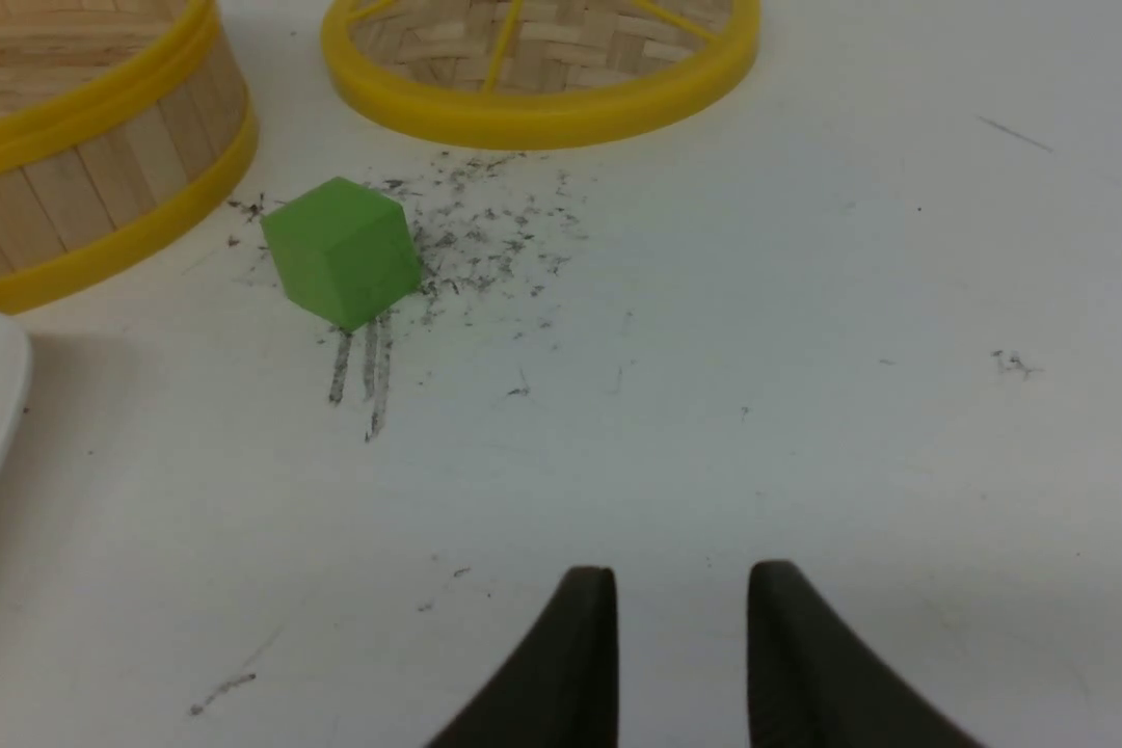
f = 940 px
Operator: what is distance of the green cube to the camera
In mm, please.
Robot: 316
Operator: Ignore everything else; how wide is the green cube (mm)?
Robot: 51
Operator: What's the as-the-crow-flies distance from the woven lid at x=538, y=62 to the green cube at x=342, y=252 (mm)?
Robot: 163
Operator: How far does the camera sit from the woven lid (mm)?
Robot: 430
